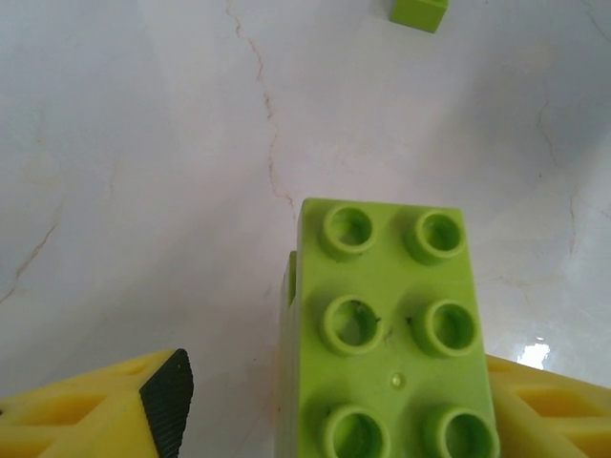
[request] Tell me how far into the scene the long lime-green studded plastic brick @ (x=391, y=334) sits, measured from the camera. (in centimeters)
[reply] It's roughly 6.2 centimeters from the lens.
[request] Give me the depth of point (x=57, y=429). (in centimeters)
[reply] 5.8 centimeters or so.
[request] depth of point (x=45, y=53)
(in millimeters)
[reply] The depth is 203 millimeters.
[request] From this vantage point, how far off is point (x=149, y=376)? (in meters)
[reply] 0.075 meters from the camera.
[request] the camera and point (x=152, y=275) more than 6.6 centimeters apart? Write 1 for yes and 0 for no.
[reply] 1
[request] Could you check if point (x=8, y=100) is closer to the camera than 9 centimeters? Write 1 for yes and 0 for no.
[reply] 0
